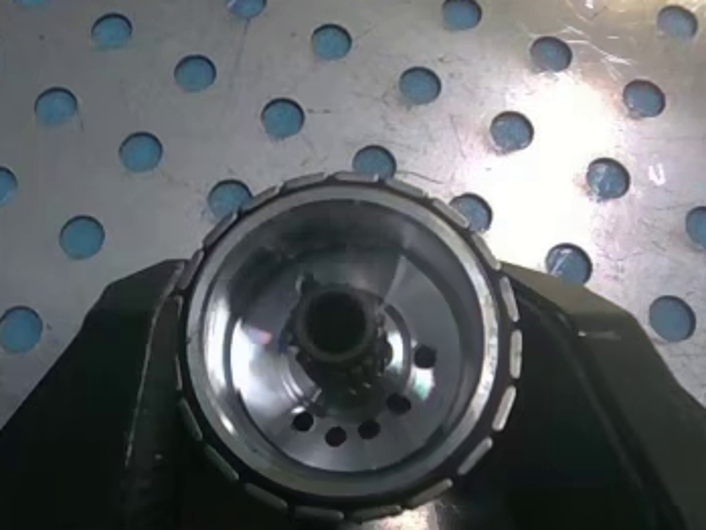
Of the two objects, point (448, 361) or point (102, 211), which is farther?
point (102, 211)

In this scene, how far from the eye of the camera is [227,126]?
12.2 cm

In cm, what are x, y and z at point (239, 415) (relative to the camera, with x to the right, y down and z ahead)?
(-1.3, 1.7, 9.2)

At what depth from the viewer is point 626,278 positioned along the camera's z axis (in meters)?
0.120

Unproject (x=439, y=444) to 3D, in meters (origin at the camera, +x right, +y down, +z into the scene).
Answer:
(0.009, 0.020, 0.090)

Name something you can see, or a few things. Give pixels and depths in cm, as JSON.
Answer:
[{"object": "gripped roller", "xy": [344, 346], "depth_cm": 9.1}]

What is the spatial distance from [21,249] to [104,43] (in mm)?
37

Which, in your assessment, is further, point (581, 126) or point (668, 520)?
point (581, 126)

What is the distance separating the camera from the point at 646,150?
0.419ft

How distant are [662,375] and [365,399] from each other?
31 mm

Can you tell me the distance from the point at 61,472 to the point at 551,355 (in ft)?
0.172

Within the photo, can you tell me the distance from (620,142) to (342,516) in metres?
0.074

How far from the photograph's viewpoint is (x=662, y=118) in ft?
0.427

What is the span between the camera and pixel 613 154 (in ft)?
0.417

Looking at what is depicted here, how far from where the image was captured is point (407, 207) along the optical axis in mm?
96

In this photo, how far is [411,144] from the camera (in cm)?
12.4

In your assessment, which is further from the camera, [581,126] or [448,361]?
[581,126]

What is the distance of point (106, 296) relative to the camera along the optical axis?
0.092m
